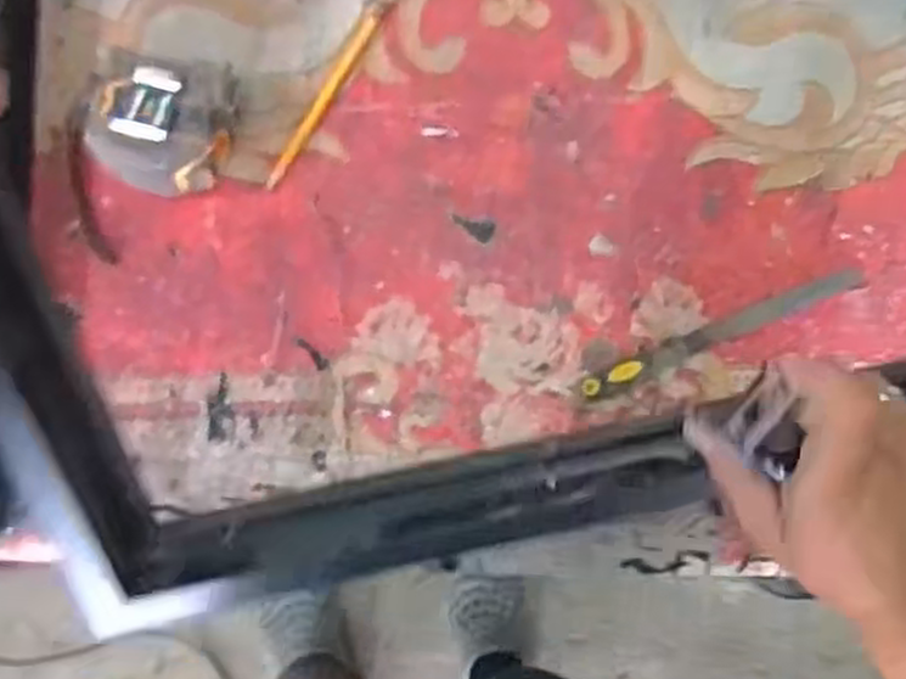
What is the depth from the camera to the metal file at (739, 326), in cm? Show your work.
Edges: (579, 395), (860, 270)
Physical span parallel to the image plane ≈ 22.0 cm
Span in pixels = √((860 − 579)² + (395 − 270)²) = 308 px
Focal length ≈ 920 px
Depth = focal length × physical span / span in pixels = 920 × 22.0 / 308 = 65.7 cm
